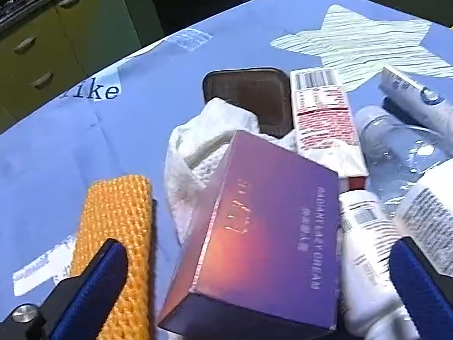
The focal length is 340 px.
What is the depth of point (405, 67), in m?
0.315
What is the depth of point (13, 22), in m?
1.219
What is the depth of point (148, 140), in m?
0.311
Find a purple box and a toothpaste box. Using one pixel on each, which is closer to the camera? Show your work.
Purple box: at (255, 279), depth ≈ 10.3 cm
Toothpaste box: at (328, 139), depth ≈ 18.6 cm
Comparison: 10.3 < 18.6
Closer to the camera: purple box
